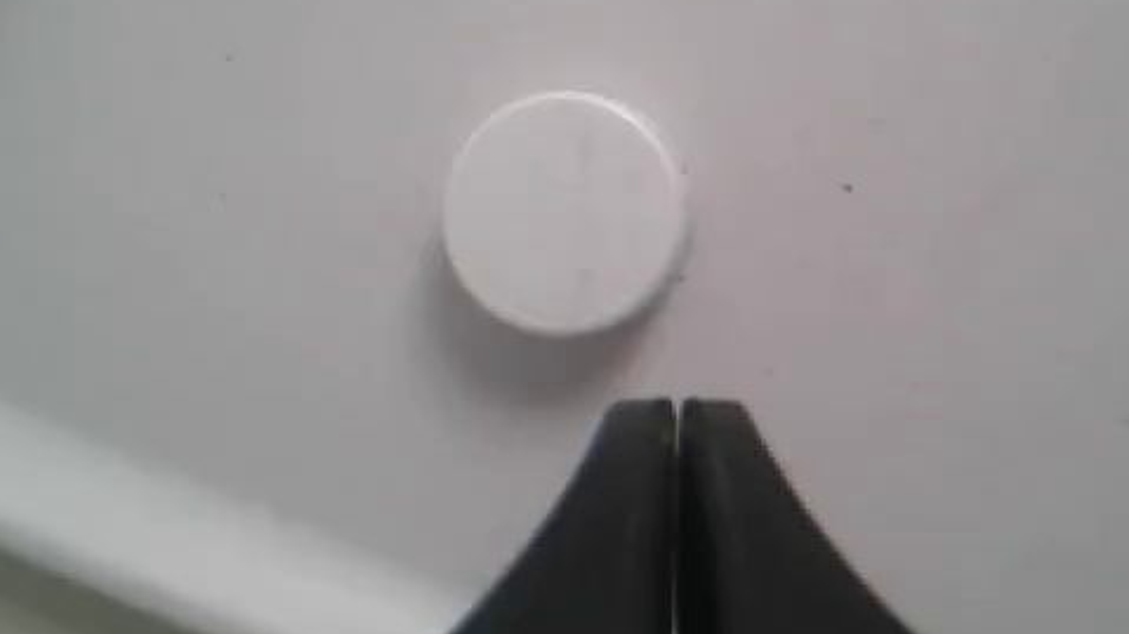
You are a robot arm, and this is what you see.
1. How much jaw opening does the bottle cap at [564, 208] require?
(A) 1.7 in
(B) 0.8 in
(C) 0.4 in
A
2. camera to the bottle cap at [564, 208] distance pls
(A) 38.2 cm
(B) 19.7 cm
B
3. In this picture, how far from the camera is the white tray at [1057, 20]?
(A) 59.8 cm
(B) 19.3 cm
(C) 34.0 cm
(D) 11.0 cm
B
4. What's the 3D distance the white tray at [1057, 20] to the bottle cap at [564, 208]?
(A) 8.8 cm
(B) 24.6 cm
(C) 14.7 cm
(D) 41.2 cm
A
